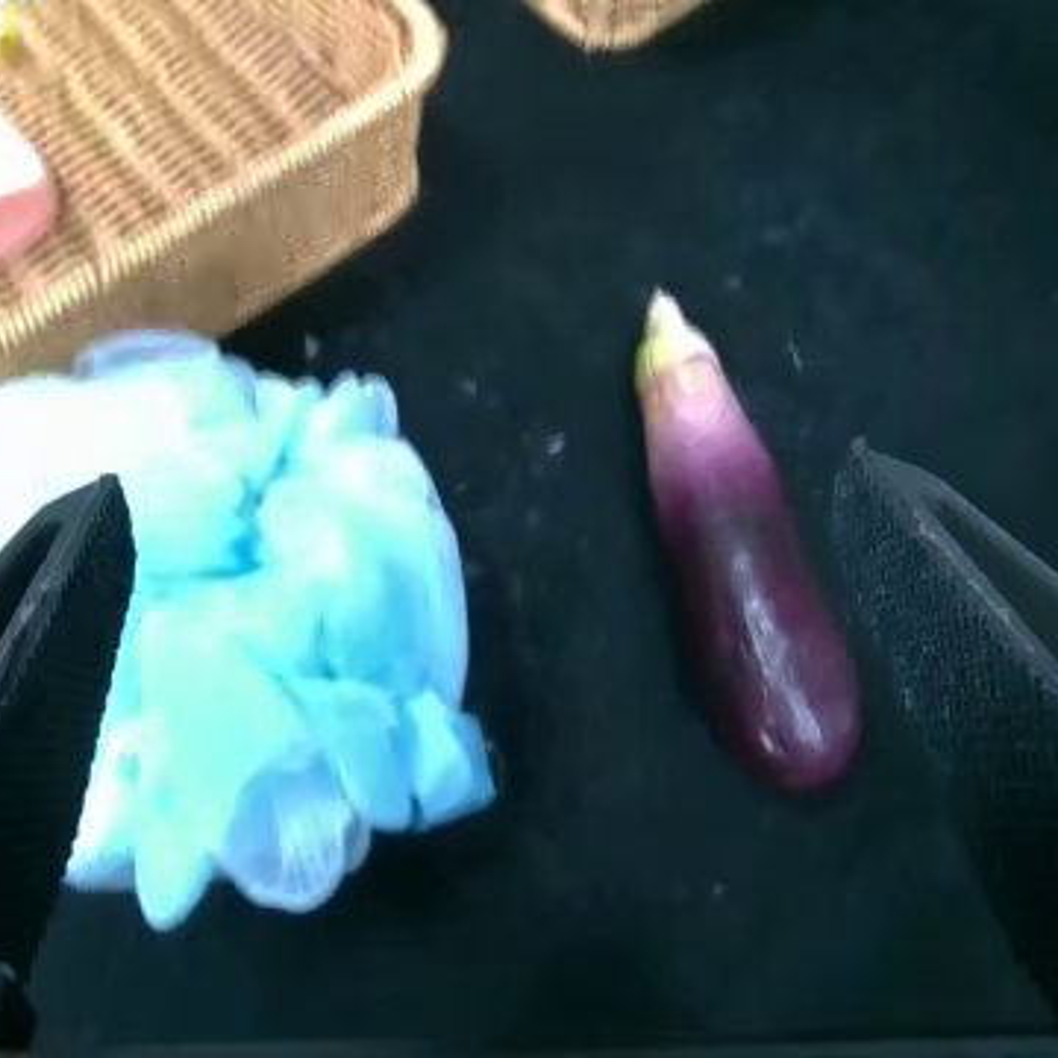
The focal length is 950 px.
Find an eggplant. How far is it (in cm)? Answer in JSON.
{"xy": [747, 574], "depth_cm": 27.9}
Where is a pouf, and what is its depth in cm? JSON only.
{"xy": [218, 636], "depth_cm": 19.0}
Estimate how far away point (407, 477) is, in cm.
22.6
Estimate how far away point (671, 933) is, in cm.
27.2
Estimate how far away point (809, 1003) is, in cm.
26.7
